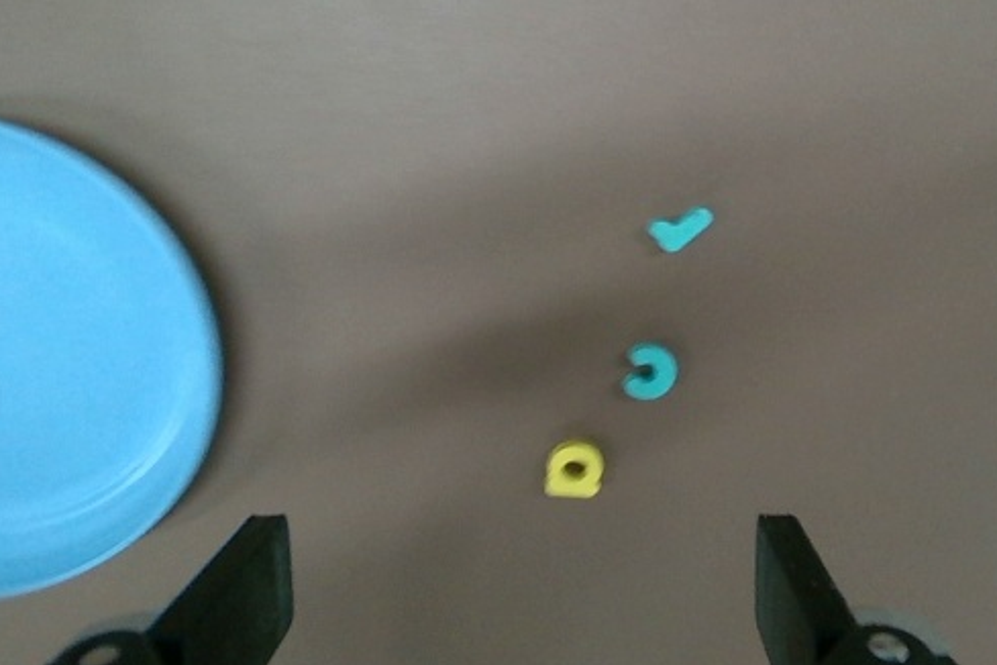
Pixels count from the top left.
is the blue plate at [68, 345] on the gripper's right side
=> No
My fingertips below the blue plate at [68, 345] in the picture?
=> Yes
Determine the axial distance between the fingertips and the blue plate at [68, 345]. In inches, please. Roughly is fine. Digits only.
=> 6
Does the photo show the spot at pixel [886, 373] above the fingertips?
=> Yes
